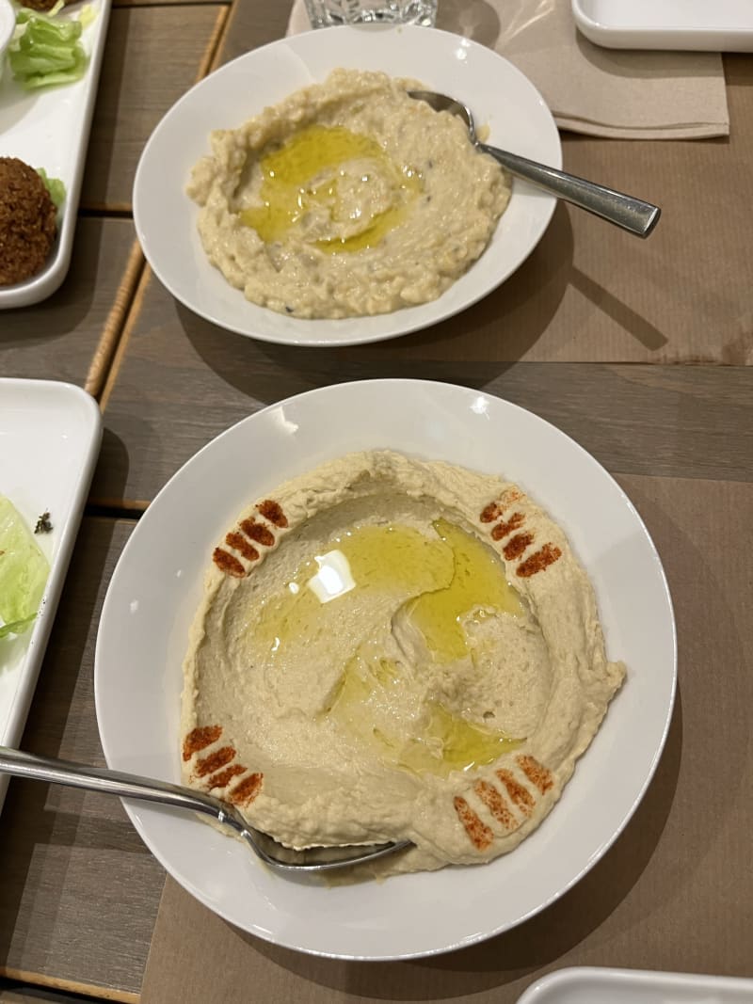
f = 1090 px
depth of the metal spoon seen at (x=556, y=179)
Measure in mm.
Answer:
469mm
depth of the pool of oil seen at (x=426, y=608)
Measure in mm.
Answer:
428mm
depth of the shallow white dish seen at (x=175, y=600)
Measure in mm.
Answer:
428mm
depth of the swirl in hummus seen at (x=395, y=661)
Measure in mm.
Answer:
417mm
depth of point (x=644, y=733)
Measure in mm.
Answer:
376mm
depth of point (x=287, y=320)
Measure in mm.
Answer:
470mm
